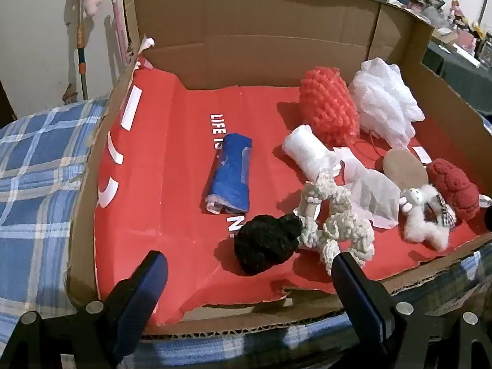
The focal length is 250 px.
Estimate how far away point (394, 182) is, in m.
0.198
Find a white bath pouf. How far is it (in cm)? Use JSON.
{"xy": [386, 98], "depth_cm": 21.6}
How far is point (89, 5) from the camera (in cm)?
65.1
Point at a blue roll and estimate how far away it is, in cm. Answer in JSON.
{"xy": [232, 179], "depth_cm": 17.9}
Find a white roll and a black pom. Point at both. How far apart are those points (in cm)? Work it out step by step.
White roll: pixel (306, 150), depth ≈ 19.7 cm
Black pom: pixel (265, 244), depth ≈ 13.2 cm
Offset in the image plane ≈ 7.1 cm
Depth offset = 19.7 − 13.2 = 6.5 cm
Straight-line distance = √(offset in the image plane² + depth offset²) = √(7.1² + 6.5²) = 9.6 cm
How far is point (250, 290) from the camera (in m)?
0.142
